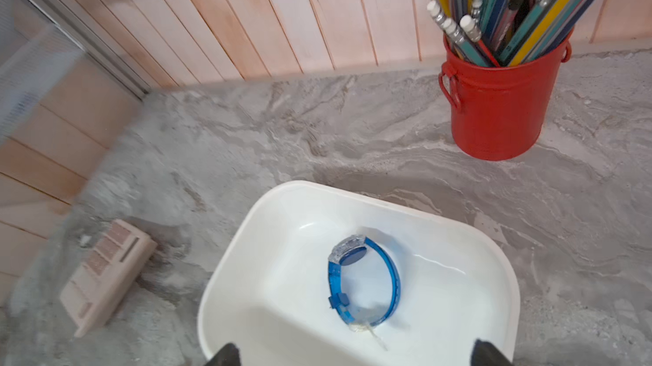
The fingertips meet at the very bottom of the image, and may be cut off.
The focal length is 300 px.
(1) Where does the blue watch near [351, 248] sit laterally compared with the fingertips? Round it.
Solution: Left by 1 cm.
(2) Is the blue watch near [351, 248] beyond where the jaws end up after a 10 cm advance along their pointing direction? Answer yes or no.
Solution: Yes.
